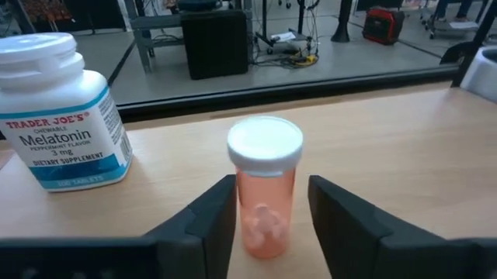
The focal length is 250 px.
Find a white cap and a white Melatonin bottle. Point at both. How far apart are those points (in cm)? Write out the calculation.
White cap: at (265, 144), depth ≈ 7.9 cm
White Melatonin bottle: at (63, 116), depth ≈ 12.6 cm
Gap in the image plane ≈ 10.0 cm
Depth gap = 12.6 − 7.9 = 4.7 cm
Straight-line distance = √(gap in the image plane² + depth gap²) = √(10.0² + 4.7²) = 11.0 cm
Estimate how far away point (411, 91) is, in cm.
34.9
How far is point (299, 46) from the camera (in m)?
3.221
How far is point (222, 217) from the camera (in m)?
0.074
